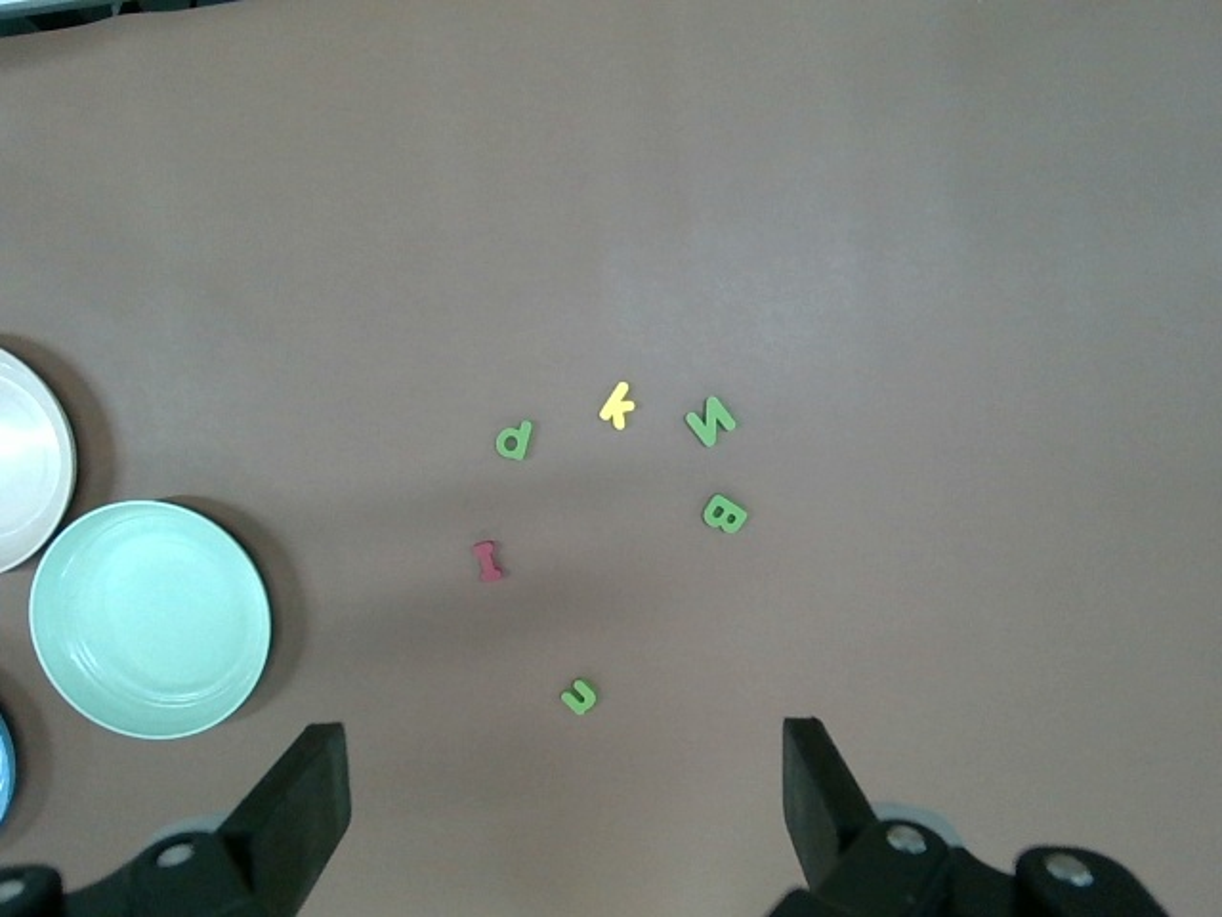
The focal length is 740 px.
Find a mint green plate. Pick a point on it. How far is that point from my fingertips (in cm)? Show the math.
Where the fingertips would meet: at (566, 730), depth ≈ 16.4 cm
Mint green plate: at (149, 618), depth ≈ 61.6 cm
Ahead = object depth - fingertip depth = 61.6 - 16.4 = 45.2 cm
Right of the fingertips ≈ -38.0 cm
Down from the fingertips ≈ 7.2 cm
Total distance = √(ahead² + right² + down²) = √(45.2² + (-38.0)² + 7.2²) = 59.5 cm
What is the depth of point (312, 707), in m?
0.622
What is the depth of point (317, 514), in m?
0.605
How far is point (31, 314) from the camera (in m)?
0.597
